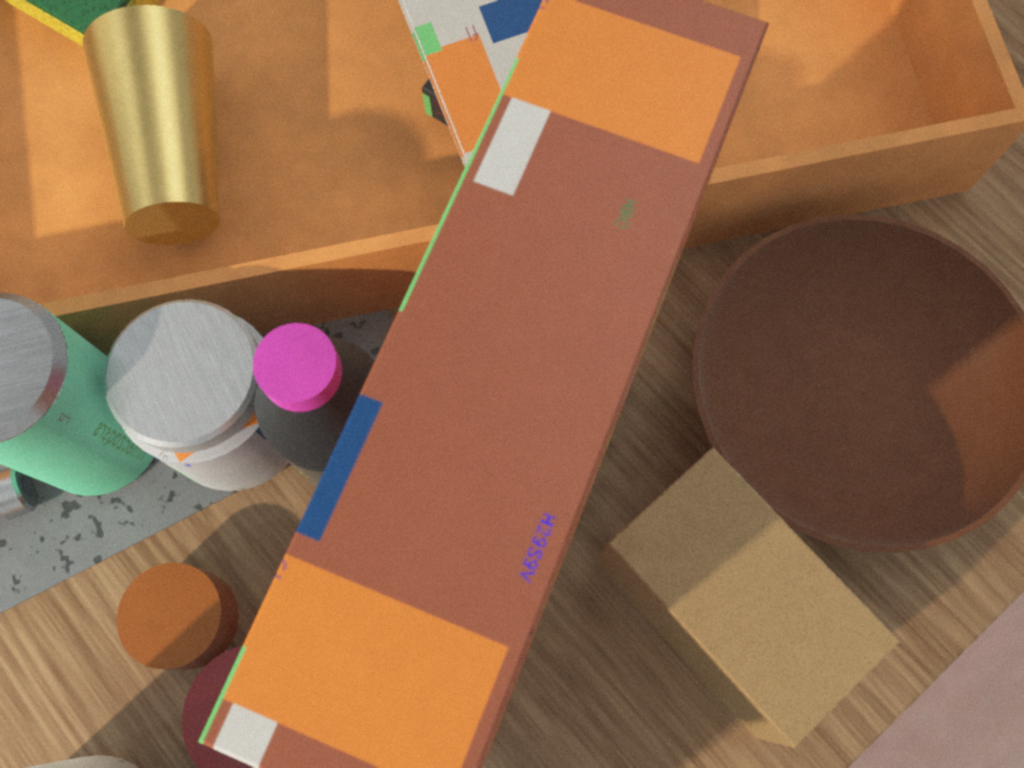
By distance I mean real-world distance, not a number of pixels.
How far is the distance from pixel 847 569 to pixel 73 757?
388mm

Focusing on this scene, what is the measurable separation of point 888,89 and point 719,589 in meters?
0.32

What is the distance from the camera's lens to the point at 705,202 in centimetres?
49.8

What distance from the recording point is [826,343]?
533mm

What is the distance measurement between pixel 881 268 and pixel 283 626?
1.369ft

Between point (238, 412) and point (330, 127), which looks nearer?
point (238, 412)

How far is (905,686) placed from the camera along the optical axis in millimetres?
487

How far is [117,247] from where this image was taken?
1.806 feet

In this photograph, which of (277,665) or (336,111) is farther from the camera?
(336,111)

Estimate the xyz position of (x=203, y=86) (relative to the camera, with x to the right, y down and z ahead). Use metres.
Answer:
(-0.162, -0.156, 0.528)

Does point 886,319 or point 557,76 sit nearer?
point 557,76

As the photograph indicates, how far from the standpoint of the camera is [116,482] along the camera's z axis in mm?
501

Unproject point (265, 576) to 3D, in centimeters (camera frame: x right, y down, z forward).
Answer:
(-12.4, 9.7, 50.4)

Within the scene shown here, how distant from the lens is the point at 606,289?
22.3 centimetres

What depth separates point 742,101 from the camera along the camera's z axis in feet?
1.88

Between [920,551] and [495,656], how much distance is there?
1.215 ft

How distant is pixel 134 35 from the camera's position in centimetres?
51.2

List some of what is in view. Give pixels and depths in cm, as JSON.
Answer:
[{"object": "jar", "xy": [192, 393], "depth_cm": 43.1}, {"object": "cup", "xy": [157, 120], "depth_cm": 50.4}]
